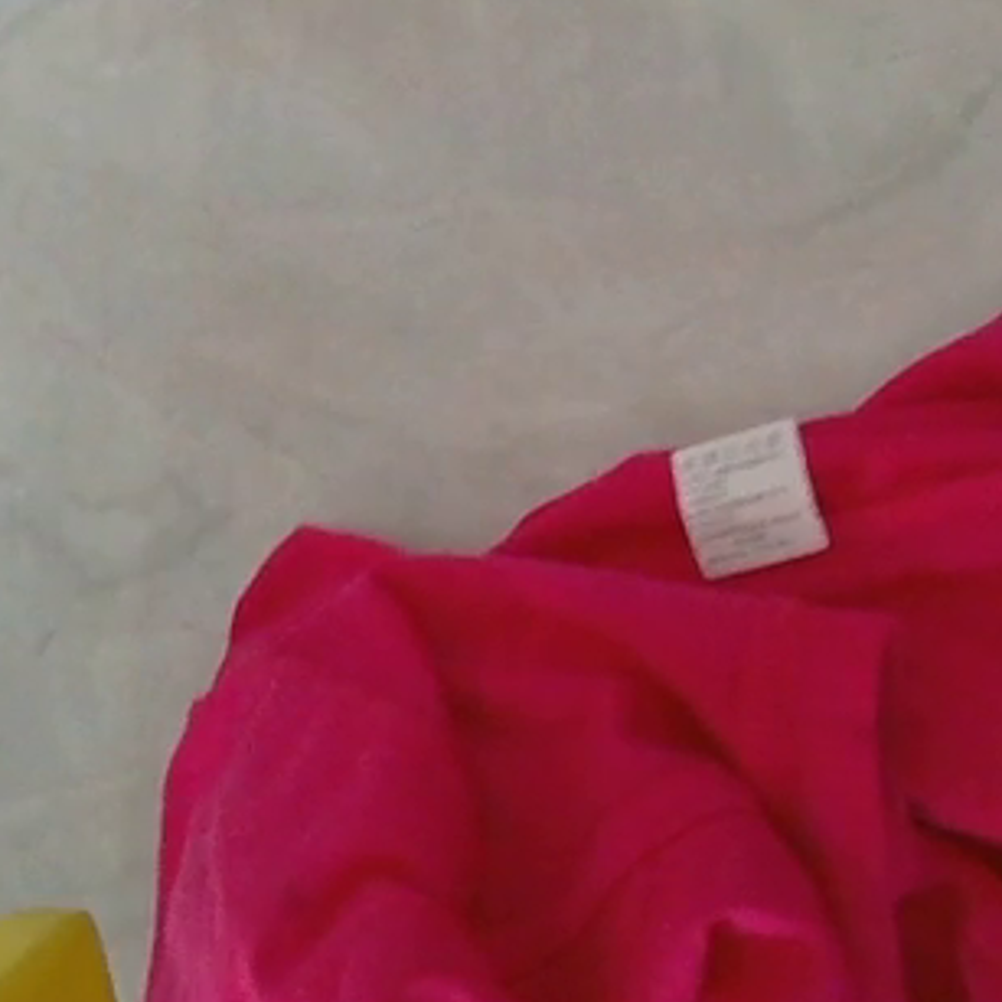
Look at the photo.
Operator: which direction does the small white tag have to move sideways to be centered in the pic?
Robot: left
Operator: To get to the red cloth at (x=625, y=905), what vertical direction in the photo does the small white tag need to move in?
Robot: down
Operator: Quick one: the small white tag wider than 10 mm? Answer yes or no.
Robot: yes
